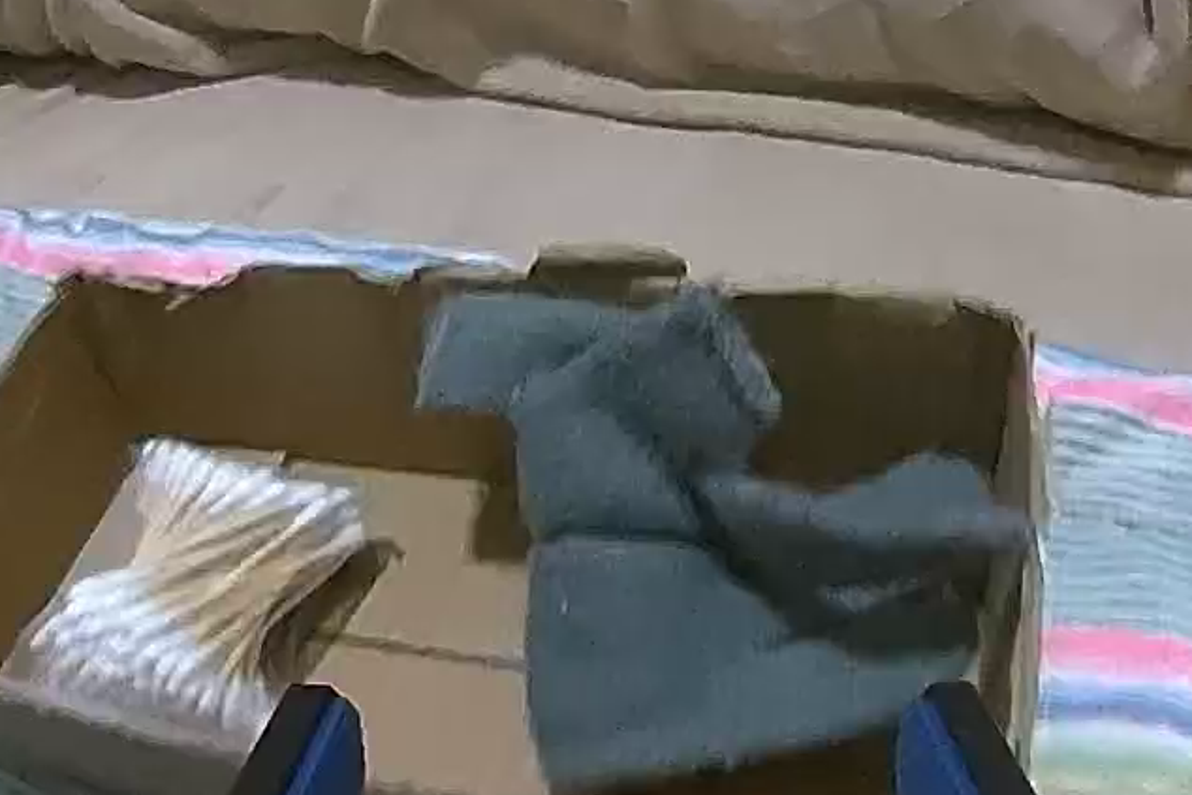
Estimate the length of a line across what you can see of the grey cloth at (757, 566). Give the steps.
Real size ≈ 8.9 cm
Opposite edges: (669, 302), (818, 747)
Size in the image = √((818 - 669)² + (747 - 302)²) = 469 px
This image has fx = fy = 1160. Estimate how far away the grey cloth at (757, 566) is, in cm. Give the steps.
Distance from the camera = focal length × real size / size in the image = 1160 × 8.9 / 469 = 22.0 cm
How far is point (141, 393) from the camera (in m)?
0.320
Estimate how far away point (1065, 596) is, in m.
0.265
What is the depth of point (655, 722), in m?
0.225
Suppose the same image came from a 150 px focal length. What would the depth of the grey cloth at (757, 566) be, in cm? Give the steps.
Distance from the camera = focal length × real size / size in the image = 150 × 8.9 / 469 = 2.8 cm
